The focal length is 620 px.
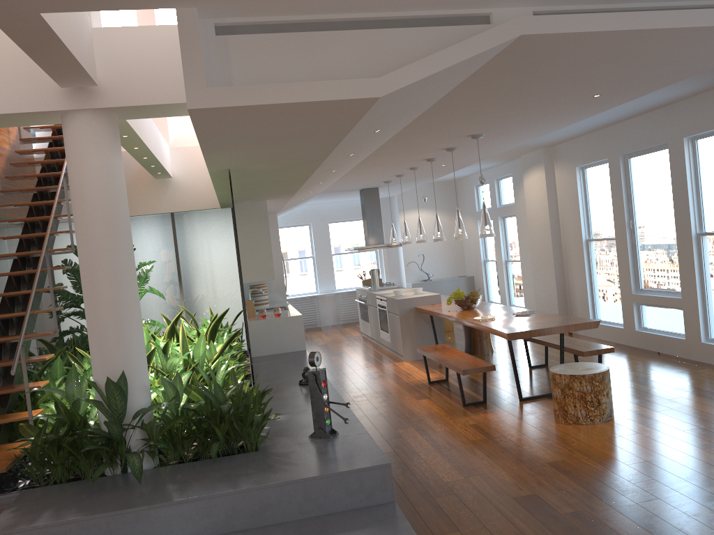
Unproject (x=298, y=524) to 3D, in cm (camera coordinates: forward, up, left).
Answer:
(328, -136, 31)

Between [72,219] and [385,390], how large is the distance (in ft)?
14.5

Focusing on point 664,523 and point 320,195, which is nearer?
point 664,523

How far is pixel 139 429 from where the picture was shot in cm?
381

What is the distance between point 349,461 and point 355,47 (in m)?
2.24

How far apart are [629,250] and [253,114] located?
5.90 m

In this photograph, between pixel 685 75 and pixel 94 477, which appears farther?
pixel 685 75

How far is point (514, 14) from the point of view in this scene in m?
3.14

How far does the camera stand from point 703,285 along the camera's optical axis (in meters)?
6.39

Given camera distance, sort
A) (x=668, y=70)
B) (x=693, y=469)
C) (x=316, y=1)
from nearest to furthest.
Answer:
1. (x=316, y=1)
2. (x=693, y=469)
3. (x=668, y=70)

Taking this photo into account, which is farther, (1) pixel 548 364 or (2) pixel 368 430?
(1) pixel 548 364

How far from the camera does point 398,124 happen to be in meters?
4.63

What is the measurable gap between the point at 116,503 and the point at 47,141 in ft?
16.7

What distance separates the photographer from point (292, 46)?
2.93 meters

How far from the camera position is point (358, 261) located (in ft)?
42.9

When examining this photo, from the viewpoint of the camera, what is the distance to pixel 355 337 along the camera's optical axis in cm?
1080

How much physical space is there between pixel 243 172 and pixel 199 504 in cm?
261

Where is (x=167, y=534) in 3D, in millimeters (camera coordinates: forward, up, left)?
(3214, -1390, 984)

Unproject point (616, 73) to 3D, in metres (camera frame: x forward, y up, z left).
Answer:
(4.03, 1.27, -1.69)

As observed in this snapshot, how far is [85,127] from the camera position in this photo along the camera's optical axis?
3.70 m

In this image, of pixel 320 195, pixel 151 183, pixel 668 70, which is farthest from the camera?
pixel 320 195

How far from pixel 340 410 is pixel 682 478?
7.50 feet

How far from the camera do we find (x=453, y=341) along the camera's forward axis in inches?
366
